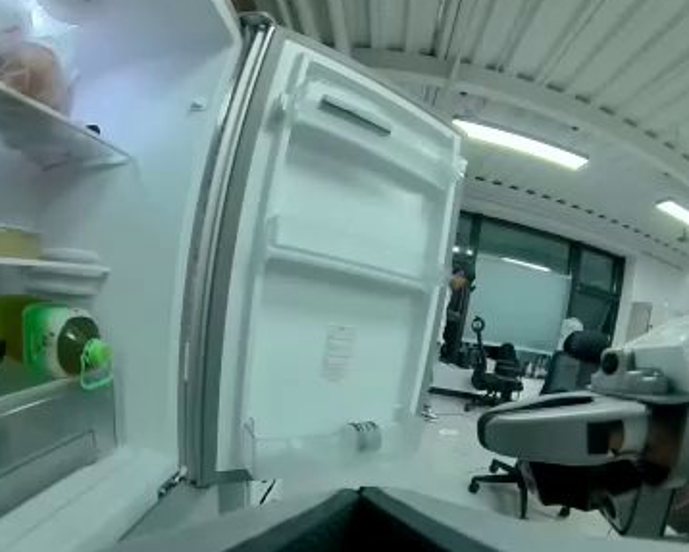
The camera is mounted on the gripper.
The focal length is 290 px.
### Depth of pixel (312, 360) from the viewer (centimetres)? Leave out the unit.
49.6

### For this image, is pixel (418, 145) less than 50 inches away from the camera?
Yes.

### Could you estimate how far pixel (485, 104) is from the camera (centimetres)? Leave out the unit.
229.5

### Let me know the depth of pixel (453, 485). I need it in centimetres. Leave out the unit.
141.9

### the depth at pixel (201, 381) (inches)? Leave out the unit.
15.8

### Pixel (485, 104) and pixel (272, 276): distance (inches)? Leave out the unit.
106.4

